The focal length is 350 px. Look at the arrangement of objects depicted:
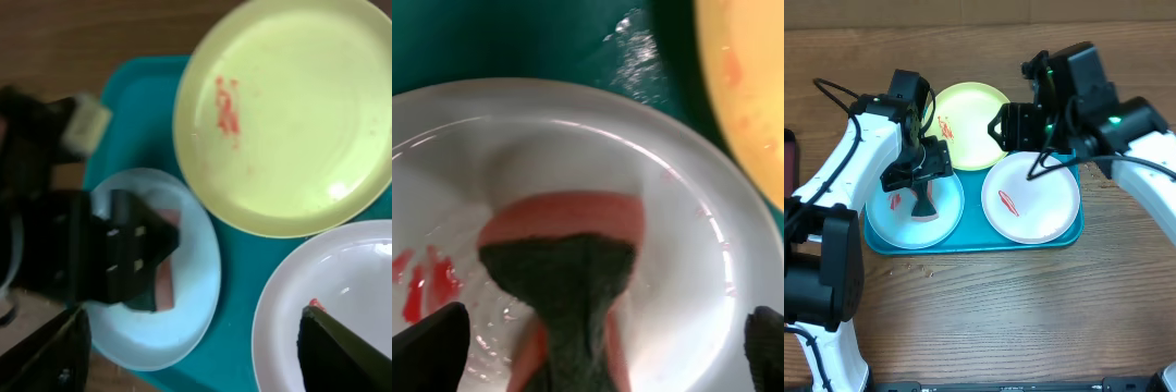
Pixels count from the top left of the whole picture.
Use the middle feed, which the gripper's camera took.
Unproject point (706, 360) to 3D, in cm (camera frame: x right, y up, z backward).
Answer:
(5.4, -7.5, -15.7)

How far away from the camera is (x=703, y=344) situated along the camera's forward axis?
0.505 ft

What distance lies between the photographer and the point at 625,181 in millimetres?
125

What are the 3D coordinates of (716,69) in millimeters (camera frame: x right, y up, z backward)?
(40, 39, -107)

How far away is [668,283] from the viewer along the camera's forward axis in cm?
14.2

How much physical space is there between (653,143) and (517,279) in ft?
0.200

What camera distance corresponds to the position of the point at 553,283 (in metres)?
0.102

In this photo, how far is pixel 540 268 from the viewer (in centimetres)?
10.1

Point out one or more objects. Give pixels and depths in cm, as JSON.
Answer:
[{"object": "light blue plate", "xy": [717, 271], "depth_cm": 14.0}, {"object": "pink sponge", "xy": [569, 271], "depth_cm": 10.1}]

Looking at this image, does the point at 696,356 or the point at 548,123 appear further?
the point at 696,356

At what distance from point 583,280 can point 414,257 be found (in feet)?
0.228

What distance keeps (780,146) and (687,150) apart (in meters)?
0.035

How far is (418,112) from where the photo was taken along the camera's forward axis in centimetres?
10.7

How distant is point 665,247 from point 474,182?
0.074 metres

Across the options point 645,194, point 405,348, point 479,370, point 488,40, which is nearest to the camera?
point 405,348

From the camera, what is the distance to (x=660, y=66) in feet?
0.362

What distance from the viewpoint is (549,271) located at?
0.101 metres

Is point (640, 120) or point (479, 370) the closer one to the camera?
point (640, 120)
